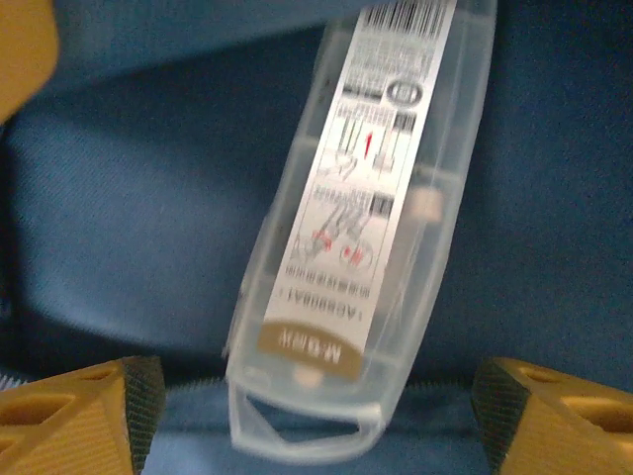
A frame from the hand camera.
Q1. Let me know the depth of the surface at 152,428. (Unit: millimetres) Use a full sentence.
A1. Looking through the camera, the surface at 152,428 is about 92 mm away.

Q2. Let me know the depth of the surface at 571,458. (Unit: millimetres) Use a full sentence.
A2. From where the picture was taken, the surface at 571,458 is about 60 mm away.

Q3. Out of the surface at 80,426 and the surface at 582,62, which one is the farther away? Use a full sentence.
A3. Ranking the surface at 80,426 and the surface at 582,62 by depth, the farther comes out as the surface at 582,62.

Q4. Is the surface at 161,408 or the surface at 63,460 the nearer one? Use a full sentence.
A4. Between the surface at 161,408 and the surface at 63,460, the one more in the foreground is the surface at 63,460.

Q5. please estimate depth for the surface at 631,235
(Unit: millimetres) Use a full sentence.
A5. The distance from the camera to the surface at 631,235 is 117 mm.

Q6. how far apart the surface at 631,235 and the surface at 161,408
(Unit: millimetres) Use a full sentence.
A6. Measured in 3D, the distance from the surface at 631,235 to the surface at 161,408 is 142 mm.

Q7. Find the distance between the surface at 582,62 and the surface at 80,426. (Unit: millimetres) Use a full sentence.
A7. The distance of the surface at 582,62 from the surface at 80,426 is about 158 mm.

